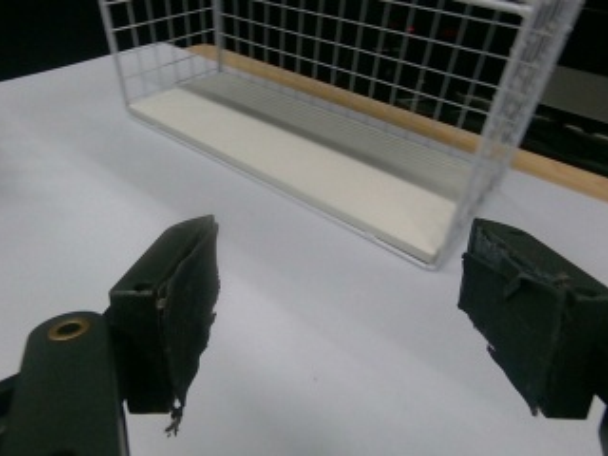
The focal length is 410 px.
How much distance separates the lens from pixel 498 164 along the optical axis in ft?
1.34

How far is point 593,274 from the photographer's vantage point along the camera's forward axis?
1.106 ft

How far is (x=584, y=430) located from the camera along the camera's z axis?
23.8cm

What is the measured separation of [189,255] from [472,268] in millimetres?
64

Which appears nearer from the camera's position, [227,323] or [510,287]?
[510,287]

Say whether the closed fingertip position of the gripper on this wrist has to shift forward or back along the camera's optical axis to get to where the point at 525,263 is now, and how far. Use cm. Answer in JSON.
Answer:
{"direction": "back", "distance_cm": 3.3}

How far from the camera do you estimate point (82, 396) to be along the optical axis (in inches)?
2.08

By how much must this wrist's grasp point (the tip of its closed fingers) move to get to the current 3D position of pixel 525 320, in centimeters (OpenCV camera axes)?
(3.4, 1.1, -3.4)

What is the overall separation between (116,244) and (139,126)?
0.20m

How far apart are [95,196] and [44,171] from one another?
71 millimetres

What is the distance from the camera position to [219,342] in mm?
267

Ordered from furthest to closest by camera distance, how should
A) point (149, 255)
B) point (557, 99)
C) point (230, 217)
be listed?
point (557, 99) → point (230, 217) → point (149, 255)

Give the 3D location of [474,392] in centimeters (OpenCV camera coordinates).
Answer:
(10.4, 10.0, 25.2)

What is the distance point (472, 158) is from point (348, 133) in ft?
0.44

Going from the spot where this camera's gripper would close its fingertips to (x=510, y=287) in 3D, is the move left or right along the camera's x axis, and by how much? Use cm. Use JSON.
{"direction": "right", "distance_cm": 3.3}

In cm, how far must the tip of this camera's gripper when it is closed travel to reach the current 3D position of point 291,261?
21.5

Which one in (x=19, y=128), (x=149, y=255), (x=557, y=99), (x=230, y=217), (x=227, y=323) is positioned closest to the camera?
(x=149, y=255)

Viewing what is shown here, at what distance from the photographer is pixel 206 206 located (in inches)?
14.61

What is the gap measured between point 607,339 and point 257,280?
0.26 m

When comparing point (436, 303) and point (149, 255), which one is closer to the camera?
point (149, 255)

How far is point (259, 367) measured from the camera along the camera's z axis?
0.836 ft

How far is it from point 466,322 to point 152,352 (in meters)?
0.27

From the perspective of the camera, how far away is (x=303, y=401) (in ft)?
0.79

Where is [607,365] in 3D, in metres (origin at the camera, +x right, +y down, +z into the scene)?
(0.050, 0.023, 0.068)

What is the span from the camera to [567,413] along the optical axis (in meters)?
0.07

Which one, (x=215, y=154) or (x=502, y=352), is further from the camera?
(x=215, y=154)

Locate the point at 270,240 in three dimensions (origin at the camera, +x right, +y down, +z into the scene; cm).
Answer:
(-2.8, 1.0, 34.3)
